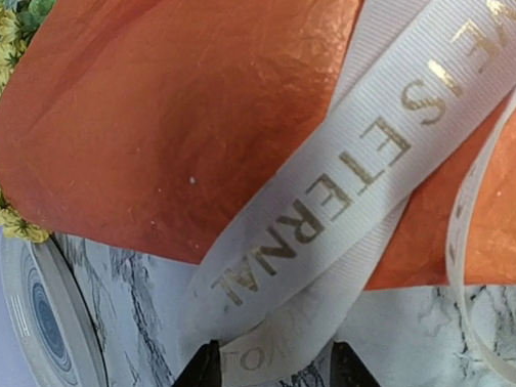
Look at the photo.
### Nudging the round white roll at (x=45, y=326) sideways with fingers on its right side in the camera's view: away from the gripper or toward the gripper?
Away from the gripper.

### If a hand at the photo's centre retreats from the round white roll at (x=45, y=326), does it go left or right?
Right.

